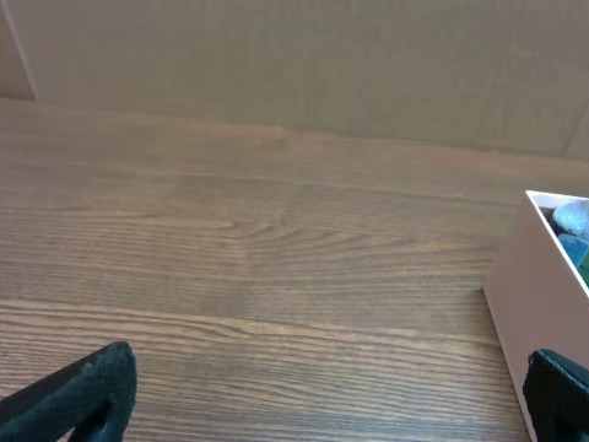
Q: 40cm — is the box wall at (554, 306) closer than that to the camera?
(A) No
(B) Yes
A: B
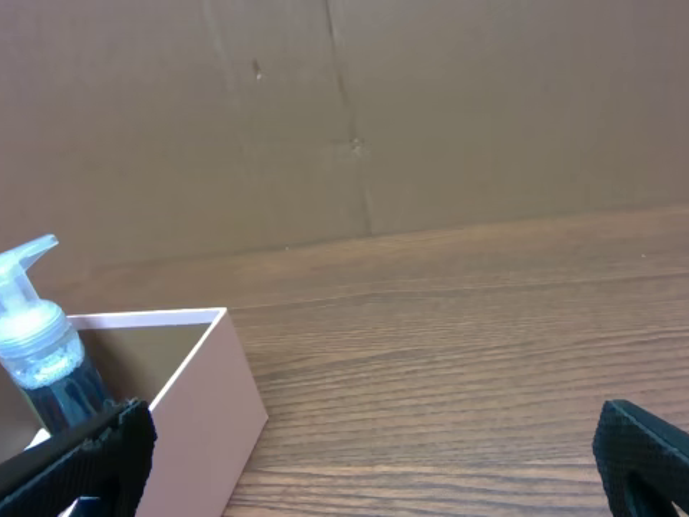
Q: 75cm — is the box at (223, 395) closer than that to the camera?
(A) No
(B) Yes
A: B
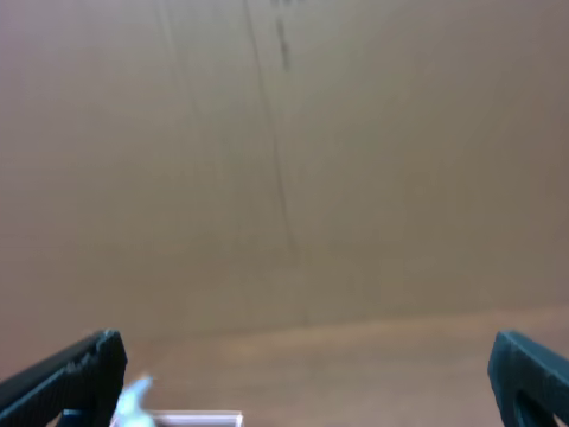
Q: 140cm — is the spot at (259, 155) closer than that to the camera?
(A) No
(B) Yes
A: B
